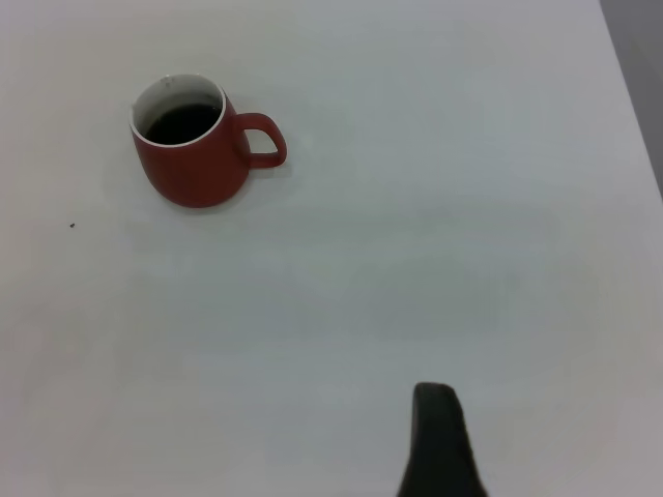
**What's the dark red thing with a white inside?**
A mug

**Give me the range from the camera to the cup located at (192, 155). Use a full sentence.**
The cup located at (192, 155) sits 508 millimetres from the camera.

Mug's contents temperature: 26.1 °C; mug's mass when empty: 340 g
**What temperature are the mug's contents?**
26.1 °C

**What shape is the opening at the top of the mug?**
The opening is round.

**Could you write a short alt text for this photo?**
A mostly bare, pale tabletop with a dark red mug near one corner and a black gripper tip poking in from the bottom edge.

